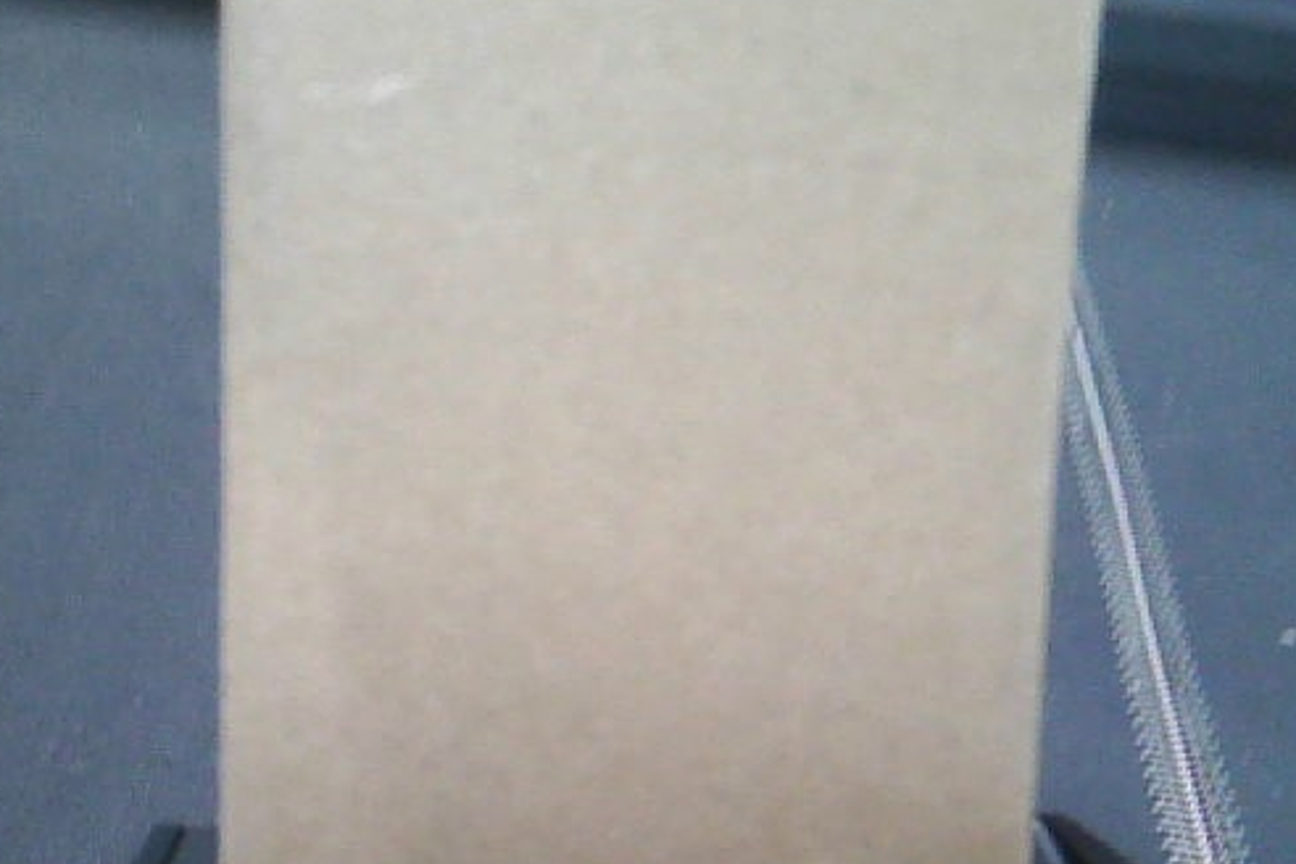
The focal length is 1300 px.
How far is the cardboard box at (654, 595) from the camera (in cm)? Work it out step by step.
True span ≈ 4.8 cm
Edge pixels: (225, 595), (1047, 595)
Span in pixels = 1047 − 225 = 822 px
Distance from the camera = focal length × true span / span in pixels = 1300 × 4.8 / 822 = 7.6 cm
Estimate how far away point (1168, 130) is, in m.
0.763
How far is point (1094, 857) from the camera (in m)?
0.093
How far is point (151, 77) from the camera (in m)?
0.719
